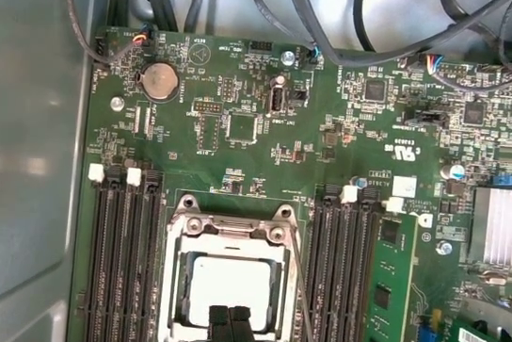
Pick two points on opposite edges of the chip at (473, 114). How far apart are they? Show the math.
Physical size ≈ 1.3 cm
Edges: (473, 125), (475, 101)
Size in pixels = √((475 - 473)² + (125 - 101)²) = 24 px
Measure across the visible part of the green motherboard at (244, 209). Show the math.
Physical size ≈ 22.6 cm
Edges: (80, 204), (473, 218)
Size in pixels = √((473 - 80)² + (218 - 204)²) = 393 px
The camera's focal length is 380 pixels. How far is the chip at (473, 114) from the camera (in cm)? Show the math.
Depth = focal length · physical size / size in pixels = 380 · 1.3 / 24 = 20.6 cm
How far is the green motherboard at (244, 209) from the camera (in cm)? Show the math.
Depth = focal length · physical size / size in pixels = 380 · 22.6 / 393 = 21.9 cm
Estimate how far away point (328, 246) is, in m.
0.210
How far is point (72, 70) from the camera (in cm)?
19.2
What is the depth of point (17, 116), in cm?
14.5
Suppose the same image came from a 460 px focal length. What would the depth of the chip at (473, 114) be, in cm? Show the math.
Depth = focal length · physical size / size in pixels = 460 · 1.3 / 24 = 24.9 cm
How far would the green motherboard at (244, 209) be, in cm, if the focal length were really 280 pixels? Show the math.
Depth = focal length · physical size / size in pixels = 280 · 22.6 / 393 = 16.1 cm
